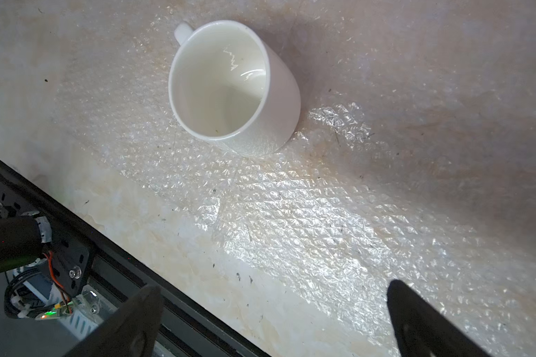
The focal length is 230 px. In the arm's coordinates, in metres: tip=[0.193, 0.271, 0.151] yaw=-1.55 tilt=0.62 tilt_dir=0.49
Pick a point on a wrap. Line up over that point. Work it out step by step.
Wrap: at (345, 223)
Where the gripper would land: (319, 233)
Error right in the image ~ 0.024 m
Error up in the image ~ 0.010 m
Image right, in the arm's axes = (cos(yaw), sin(yaw)) = (cos(-1.55), sin(-1.55)) = (0.021, -1.000)
Image up, in the arm's axes = (-sin(yaw), cos(yaw)) = (1.000, 0.021)
Move = error right * image right + error up * image up = 0.024 * (0.021, -1.000) + 0.010 * (1.000, 0.021) = (0.011, -0.024) m
Goal = tip + move = (0.193, 0.271) + (0.011, -0.024) = (0.204, 0.247) m
Length of the move = sqrt(0.011**2 + (-0.024)**2) = 0.026 m
Lined up already (within 0.02 m)? 0.026 >= 0.02, so no
